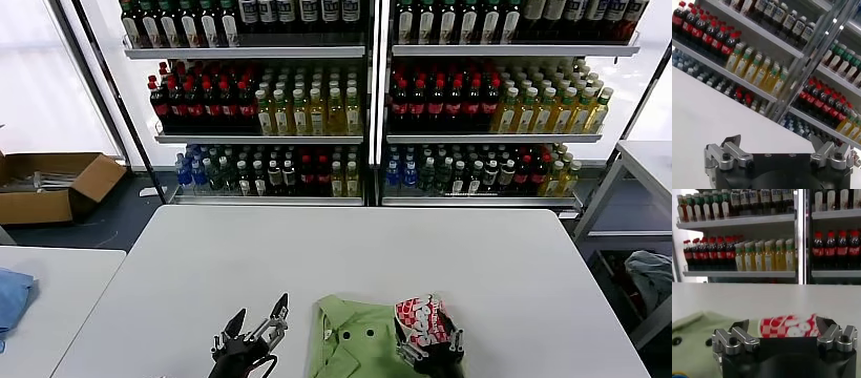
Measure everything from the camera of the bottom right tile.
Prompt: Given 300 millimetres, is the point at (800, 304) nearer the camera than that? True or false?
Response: false

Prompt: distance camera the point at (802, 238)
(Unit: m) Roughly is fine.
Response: 0.96 metres.

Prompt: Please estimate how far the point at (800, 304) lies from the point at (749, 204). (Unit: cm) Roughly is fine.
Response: 94 centimetres or so.

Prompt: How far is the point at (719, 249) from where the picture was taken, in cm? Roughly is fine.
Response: Roughly 126 centimetres.

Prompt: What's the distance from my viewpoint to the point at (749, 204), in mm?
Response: Estimated at 1159 millimetres.

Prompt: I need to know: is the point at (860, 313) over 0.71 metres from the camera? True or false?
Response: false

